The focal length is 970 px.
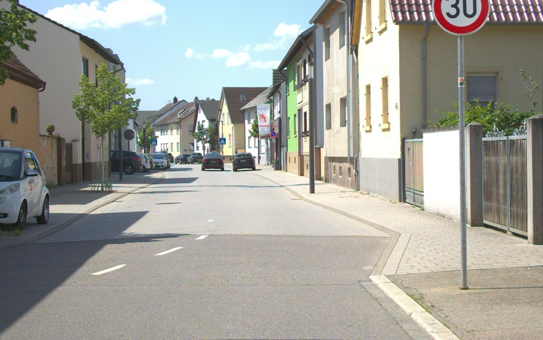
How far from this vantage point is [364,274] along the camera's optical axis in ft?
39.4

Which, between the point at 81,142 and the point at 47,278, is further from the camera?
the point at 81,142

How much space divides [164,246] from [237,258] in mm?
1862

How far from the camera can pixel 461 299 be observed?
9672 millimetres

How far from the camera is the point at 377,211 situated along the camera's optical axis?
22369mm

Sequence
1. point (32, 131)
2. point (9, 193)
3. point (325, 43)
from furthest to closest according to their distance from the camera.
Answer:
point (325, 43)
point (32, 131)
point (9, 193)

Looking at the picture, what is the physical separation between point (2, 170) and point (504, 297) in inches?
502

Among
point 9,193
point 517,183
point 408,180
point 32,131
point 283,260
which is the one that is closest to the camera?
point 283,260

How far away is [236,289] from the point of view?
421 inches

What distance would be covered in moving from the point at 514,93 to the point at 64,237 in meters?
14.3

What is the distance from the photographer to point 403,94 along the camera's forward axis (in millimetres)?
26562

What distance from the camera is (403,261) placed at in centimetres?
1281

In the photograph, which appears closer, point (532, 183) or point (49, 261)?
point (49, 261)

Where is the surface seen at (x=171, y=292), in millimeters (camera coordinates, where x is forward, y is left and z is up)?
(10281, 1037, -1327)

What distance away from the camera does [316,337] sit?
7.86 meters

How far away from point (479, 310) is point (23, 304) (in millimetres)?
4424

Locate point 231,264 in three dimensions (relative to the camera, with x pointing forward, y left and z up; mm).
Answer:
(12690, 499, -1276)

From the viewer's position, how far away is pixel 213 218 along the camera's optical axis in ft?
66.7

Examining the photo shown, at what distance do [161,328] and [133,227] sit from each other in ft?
34.6

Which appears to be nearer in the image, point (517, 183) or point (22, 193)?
point (517, 183)

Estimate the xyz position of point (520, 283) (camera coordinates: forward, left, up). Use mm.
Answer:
(10539, -2729, -1259)

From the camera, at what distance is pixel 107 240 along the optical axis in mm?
16018

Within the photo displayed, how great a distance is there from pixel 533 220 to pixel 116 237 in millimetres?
6823
